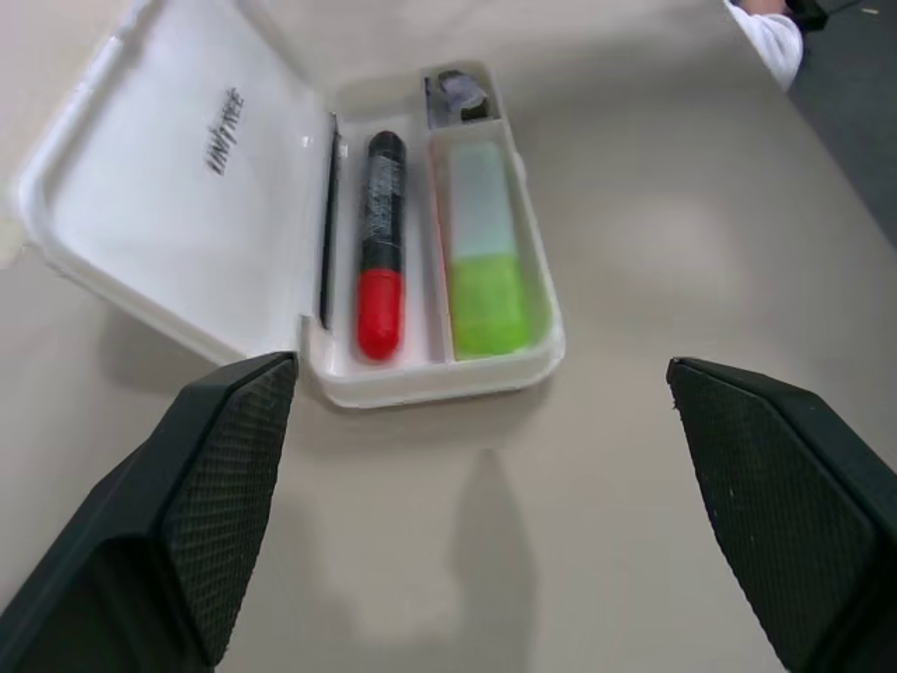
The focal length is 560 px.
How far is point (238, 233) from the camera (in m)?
0.180
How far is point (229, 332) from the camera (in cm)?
15.8
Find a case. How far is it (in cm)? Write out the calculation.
Position in the image: (191, 185)
Endpoints: (44, 140), (546, 269)
Size in pixels = √((546 - 44)² + (269 - 140)²) = 518 px
Actual size ≈ 14.6 cm
Depth = focal length · actual size / size in pixels = 560 · 14.6 / 518 = 15.8 cm
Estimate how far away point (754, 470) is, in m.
0.076
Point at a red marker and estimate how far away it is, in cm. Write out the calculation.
Position in the image: (381, 281)
Endpoints: (361, 245), (400, 246)
Size in pixels = √((400 - 361)² + (246 - 245)²) = 39 px
Actual size ≈ 1.5 cm
Depth = focal length · actual size / size in pixels = 560 · 1.5 / 39 = 21.5 cm
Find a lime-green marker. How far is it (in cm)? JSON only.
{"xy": [491, 325], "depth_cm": 18.2}
